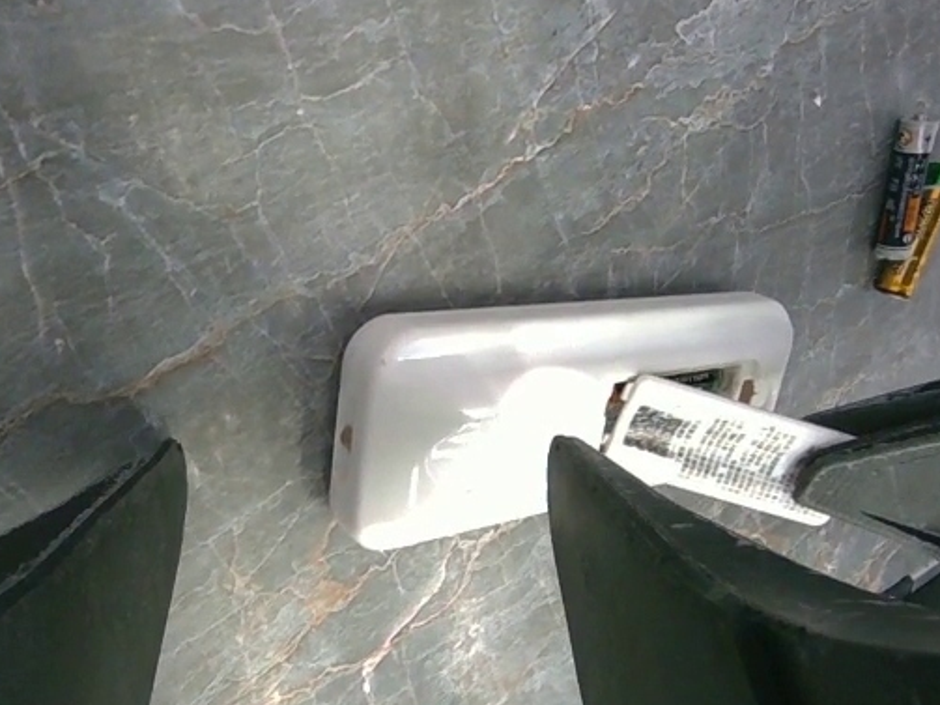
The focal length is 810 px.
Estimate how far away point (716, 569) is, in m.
0.086
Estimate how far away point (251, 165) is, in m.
0.140
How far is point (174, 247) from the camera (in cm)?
13.8
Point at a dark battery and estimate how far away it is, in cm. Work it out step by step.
Position in the image: (918, 129)
Endpoints: (892, 259), (919, 116)
Span in the image = sqrt((919 - 892)^2 + (259 - 116)^2) = 146 px
Physical span: about 4.2 cm
Distance = focal length * physical span / span in the image = 810 * 4.2 / 146 = 23.3 cm
